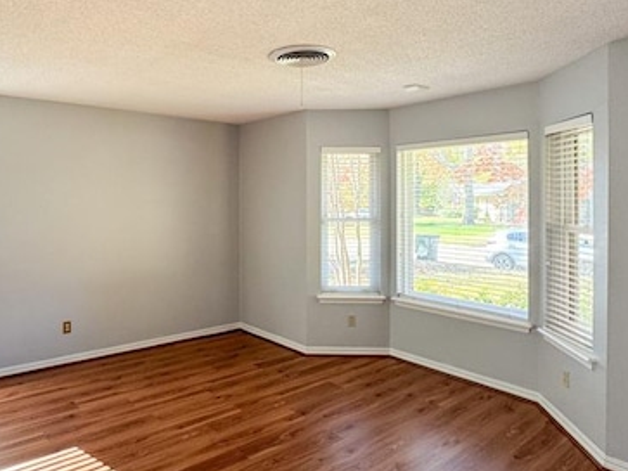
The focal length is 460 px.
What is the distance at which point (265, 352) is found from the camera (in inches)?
188

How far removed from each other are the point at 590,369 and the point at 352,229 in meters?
2.27

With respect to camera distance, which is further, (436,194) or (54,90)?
(436,194)

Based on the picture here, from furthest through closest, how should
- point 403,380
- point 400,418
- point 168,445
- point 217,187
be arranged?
point 217,187 > point 403,380 > point 400,418 > point 168,445

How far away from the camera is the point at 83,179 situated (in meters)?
4.22

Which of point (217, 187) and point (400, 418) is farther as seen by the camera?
point (217, 187)

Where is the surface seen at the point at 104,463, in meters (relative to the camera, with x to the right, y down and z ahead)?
(-1.24, 1.32, 2.67)

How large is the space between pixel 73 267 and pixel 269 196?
2126 mm

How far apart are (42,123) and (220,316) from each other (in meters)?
2.82

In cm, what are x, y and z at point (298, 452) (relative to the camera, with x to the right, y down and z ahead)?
(-12, 130, 290)

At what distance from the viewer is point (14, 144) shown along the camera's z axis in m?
3.77

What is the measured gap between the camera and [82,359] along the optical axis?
432cm

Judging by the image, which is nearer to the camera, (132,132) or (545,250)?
(545,250)

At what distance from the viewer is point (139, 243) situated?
4700 mm

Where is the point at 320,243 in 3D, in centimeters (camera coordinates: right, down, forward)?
(4, 7, 475)

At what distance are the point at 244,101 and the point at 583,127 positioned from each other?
2586 mm

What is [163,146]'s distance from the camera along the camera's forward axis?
188 inches

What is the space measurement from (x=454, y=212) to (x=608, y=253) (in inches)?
57.0

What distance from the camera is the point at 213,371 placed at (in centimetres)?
419

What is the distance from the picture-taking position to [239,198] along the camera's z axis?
18.0 feet

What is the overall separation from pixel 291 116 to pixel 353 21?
2495 mm

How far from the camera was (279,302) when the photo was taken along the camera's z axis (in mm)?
5060

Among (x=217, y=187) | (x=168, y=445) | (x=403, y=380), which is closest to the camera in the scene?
(x=168, y=445)
